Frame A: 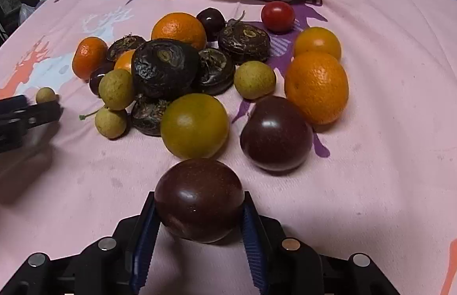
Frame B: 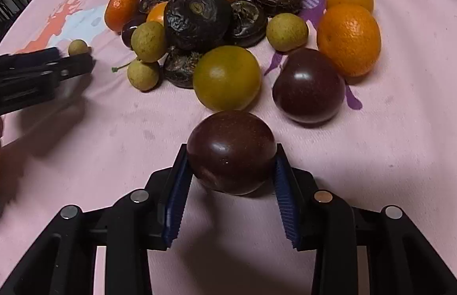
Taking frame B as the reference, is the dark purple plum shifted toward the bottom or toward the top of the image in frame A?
toward the bottom
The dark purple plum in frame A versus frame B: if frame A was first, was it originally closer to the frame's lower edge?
yes
